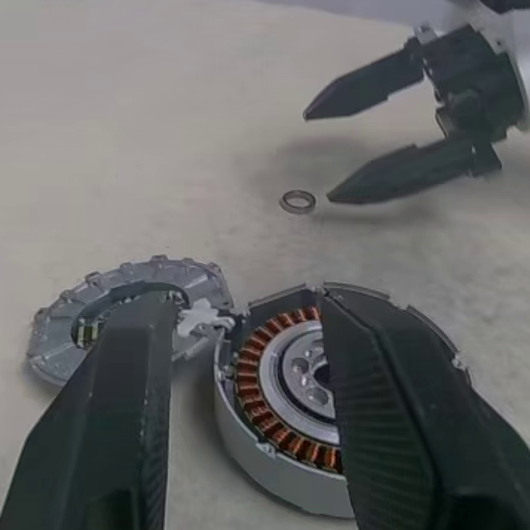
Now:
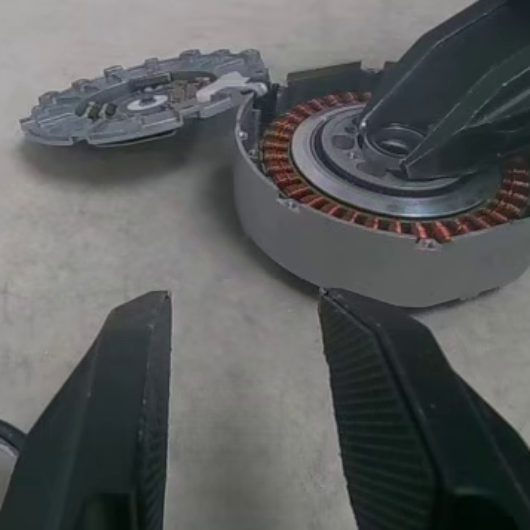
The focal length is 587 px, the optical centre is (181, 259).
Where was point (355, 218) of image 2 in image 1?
[317, 452]
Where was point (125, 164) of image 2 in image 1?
hidden
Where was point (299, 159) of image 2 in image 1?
[267, 391]
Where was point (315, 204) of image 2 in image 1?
[285, 438]
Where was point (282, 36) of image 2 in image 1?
[233, 218]
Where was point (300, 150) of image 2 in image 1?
[267, 381]
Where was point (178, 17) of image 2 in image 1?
[141, 199]
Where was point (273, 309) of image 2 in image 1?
[261, 524]
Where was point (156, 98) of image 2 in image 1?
hidden
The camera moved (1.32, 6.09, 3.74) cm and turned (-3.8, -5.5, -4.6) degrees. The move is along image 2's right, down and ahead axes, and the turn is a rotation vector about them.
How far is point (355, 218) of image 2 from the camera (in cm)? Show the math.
Same point in image 1: (317, 452)
Lens distortion: small
Corrected for the turn = (317, 452) rotated by (3.8, 5.5, 4.6) degrees = (360, 427)
Parallax in y = 427 - 218 = 209 px
Pixels from centre = 427 - 259 = 168 px
Depth = (focal length * move down - pixels from centre * move ahead) / parallax = (587 * 6.09 - 168 * 3.74) / 209 = (3574.83 - 628.32) / 209 = 2946.51 / 209 = 14.1 cm
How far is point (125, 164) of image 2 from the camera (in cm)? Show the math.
Same point in image 1: hidden, so can't triangulate
Estimated depth: about 19.0 cm
